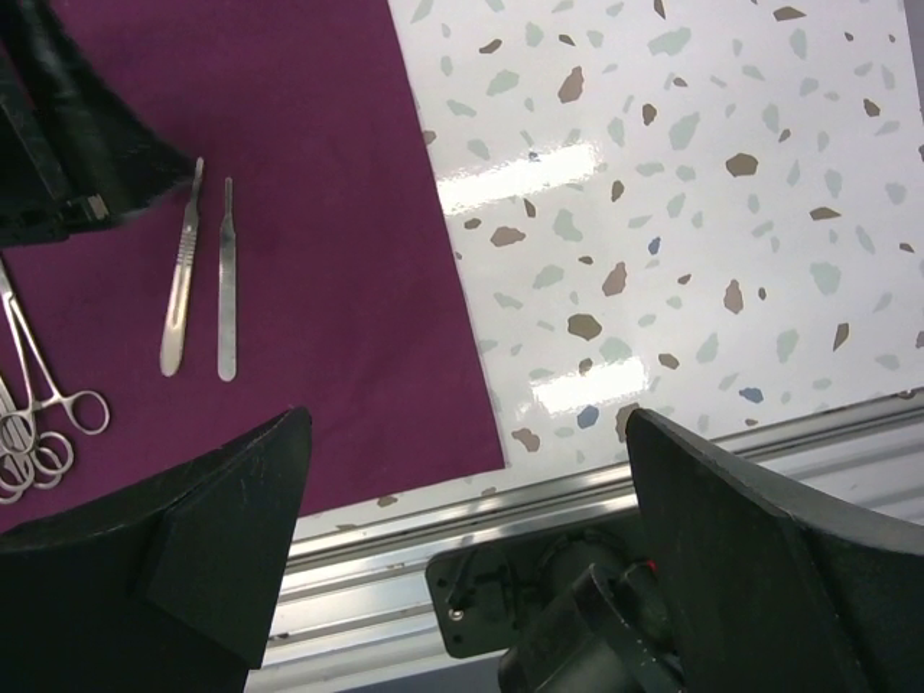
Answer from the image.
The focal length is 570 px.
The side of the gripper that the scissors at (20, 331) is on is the left.
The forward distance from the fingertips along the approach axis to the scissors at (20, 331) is 158 millimetres.
